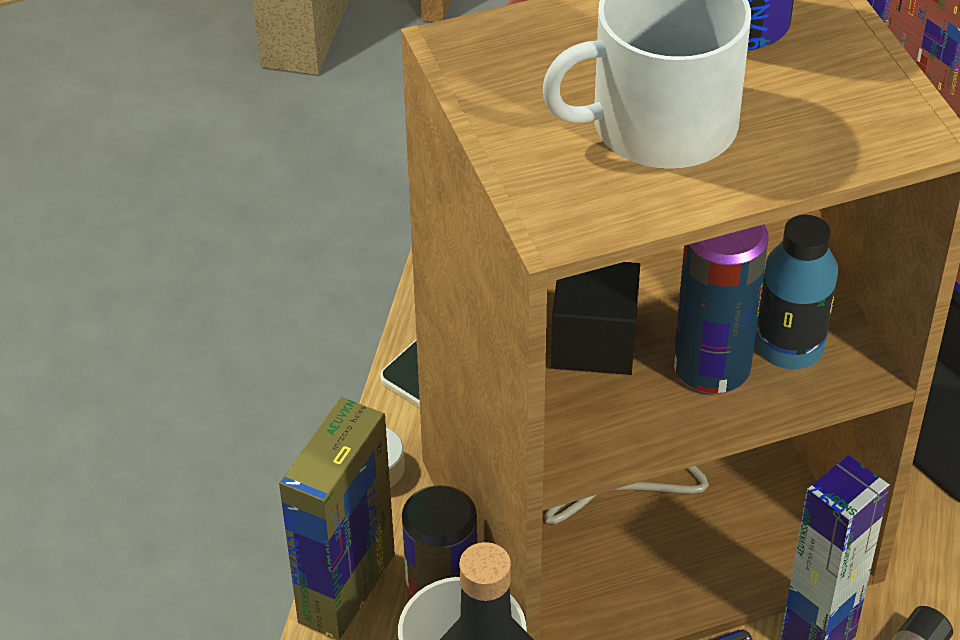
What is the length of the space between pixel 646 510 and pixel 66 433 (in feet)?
3.730

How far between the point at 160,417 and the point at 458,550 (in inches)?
46.25

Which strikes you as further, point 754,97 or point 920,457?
point 920,457

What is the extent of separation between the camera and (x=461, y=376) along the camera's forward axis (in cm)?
139.8

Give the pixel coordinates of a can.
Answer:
(719, 309)

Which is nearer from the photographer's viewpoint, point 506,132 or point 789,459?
point 506,132

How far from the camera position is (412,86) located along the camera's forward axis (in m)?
1.310

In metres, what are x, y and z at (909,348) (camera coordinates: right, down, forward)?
(0.290, 0.019, 1.363)

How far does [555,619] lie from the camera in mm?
1506

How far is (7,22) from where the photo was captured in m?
3.060

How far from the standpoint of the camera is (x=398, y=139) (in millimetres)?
2872

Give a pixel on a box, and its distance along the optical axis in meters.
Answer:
(338, 517), 1.419 meters

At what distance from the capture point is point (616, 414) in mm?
1359

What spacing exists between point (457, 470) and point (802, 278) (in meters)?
0.318

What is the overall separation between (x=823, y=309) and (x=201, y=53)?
1.821m

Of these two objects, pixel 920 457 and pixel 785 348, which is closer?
pixel 785 348

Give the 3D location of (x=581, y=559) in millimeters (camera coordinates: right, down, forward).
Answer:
(78, 183, 1543)

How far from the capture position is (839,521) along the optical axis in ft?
4.462

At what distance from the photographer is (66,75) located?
117.11 inches
